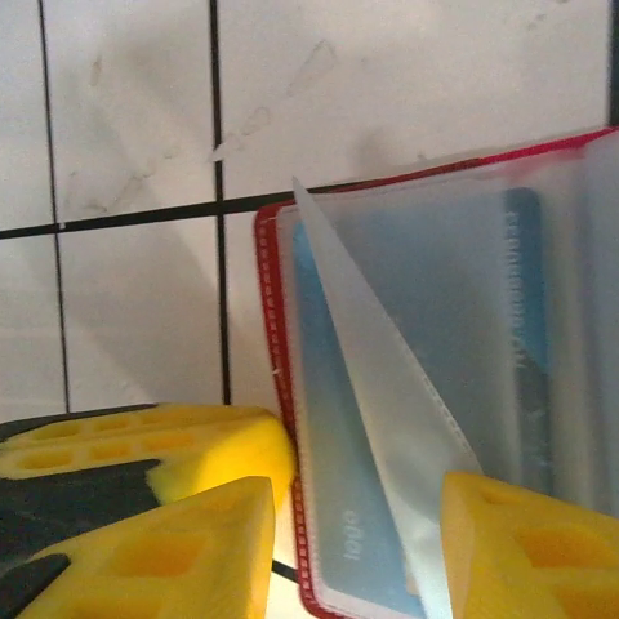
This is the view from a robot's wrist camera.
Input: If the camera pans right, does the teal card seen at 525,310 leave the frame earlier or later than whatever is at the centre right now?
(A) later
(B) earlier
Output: A
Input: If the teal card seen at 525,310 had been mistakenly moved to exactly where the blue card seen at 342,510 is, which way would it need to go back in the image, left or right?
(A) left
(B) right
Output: B
